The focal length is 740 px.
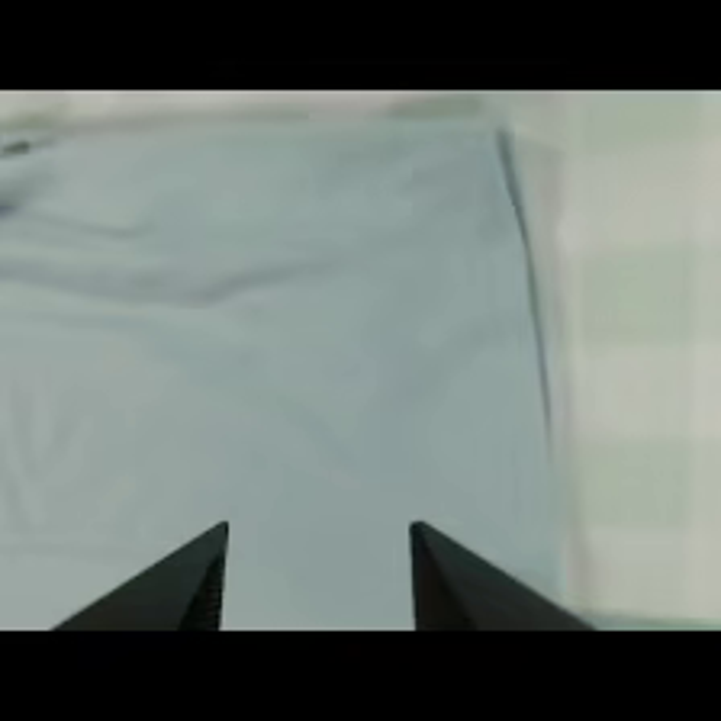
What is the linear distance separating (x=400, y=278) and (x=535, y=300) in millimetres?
61

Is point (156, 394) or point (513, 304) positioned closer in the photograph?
point (513, 304)

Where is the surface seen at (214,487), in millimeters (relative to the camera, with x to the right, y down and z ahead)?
(-55, 48, 410)

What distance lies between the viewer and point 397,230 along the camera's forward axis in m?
0.33

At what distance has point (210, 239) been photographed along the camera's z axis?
14.93 inches

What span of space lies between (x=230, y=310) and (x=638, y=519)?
21.6cm

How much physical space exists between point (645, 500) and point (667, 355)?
2.32 inches

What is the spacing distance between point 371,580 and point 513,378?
12.5cm

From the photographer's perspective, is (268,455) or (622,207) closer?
(622,207)

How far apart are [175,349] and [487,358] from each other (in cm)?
17.7

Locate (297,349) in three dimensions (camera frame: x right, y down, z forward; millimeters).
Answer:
(-8, -26, 367)

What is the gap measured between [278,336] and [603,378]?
155 mm

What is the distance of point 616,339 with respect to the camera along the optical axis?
29.0 cm

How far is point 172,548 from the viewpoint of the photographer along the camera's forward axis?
1.420ft

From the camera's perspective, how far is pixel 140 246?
405 mm

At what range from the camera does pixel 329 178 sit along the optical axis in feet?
1.11

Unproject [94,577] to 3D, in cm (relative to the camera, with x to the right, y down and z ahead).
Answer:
(-13.9, 11.3, 47.2)

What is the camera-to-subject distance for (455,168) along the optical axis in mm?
307

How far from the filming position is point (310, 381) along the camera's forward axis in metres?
0.37

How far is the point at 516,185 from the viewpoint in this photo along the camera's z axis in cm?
29.6

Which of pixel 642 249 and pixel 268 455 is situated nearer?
pixel 642 249
